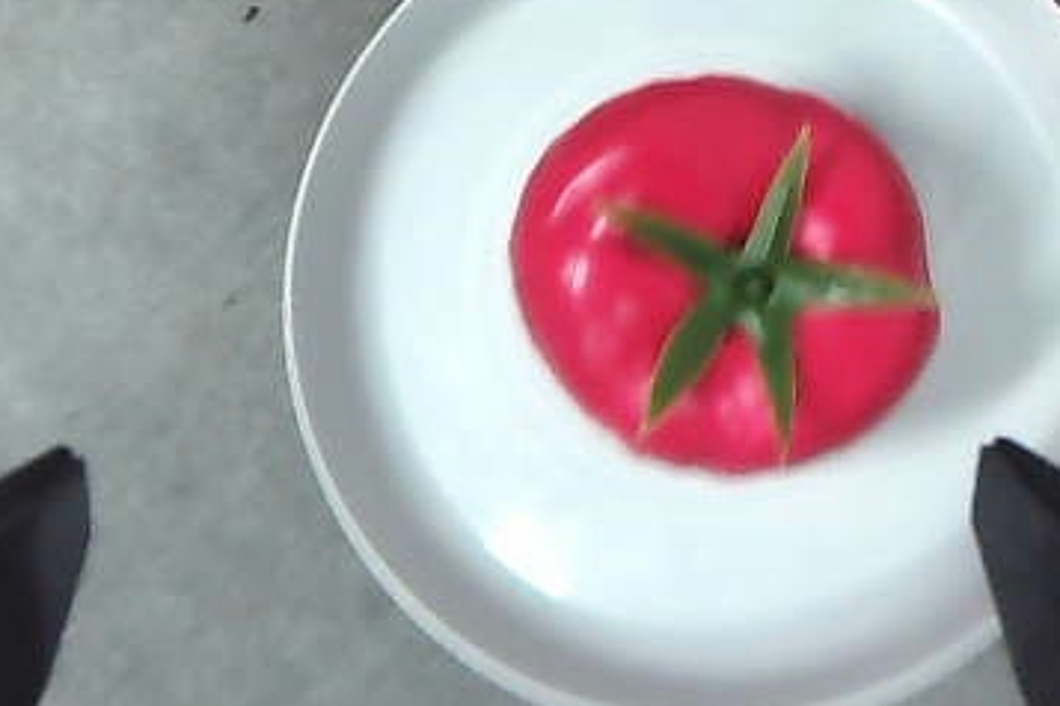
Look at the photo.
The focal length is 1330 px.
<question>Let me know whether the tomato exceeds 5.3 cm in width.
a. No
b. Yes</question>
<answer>b</answer>
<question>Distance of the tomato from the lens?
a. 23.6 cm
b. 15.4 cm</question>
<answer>a</answer>
